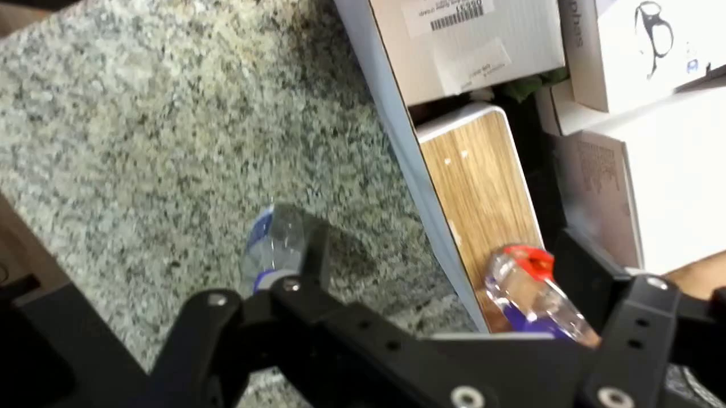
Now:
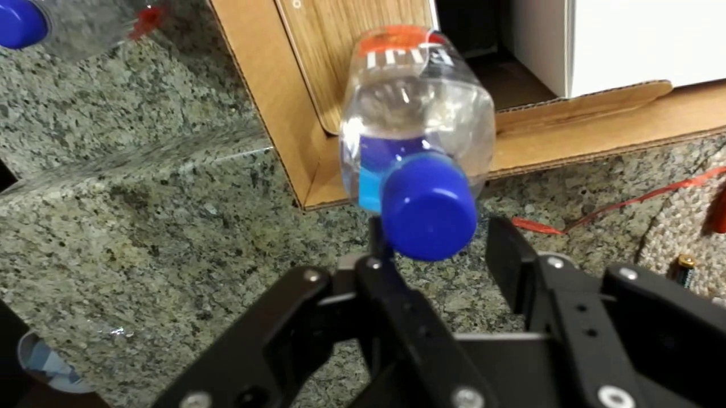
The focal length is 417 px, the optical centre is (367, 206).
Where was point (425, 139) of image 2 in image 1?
hidden
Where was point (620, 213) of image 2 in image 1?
hidden
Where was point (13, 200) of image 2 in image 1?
out of view
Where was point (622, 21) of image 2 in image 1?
[666, 235]
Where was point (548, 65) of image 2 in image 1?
[618, 253]
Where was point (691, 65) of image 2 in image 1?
[706, 247]
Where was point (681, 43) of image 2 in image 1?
[698, 239]
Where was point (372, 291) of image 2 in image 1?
on the gripper
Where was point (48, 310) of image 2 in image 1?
out of view
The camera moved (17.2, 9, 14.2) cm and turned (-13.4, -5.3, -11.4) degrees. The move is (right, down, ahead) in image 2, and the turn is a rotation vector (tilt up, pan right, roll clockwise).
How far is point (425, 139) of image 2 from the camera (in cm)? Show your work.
Same point in image 1: hidden, so can't triangulate
Depth by eye: about 16.3 cm
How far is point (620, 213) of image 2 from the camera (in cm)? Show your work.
Same point in image 1: hidden, so can't triangulate
Depth by eye: about 39.4 cm
